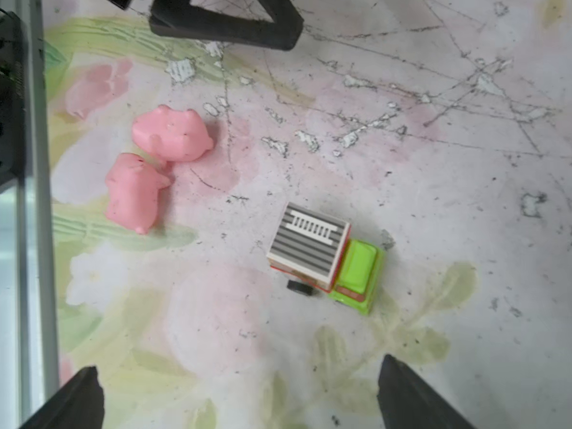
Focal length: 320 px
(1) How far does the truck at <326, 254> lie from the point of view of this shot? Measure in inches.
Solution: About 5.5 in.
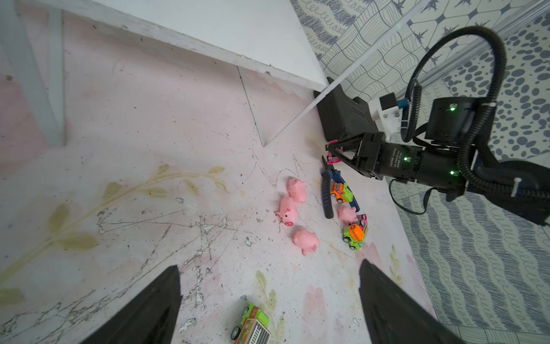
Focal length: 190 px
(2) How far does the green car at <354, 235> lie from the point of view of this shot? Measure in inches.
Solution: About 15.8 in.
